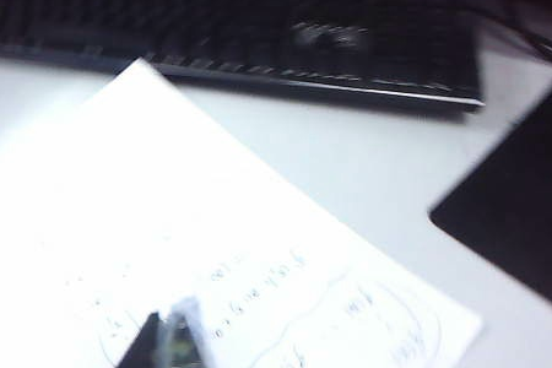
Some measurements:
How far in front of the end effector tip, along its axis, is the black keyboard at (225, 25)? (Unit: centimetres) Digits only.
35

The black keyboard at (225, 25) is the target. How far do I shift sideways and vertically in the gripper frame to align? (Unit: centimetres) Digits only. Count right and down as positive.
[1, 10]

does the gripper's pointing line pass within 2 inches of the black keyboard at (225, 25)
No.

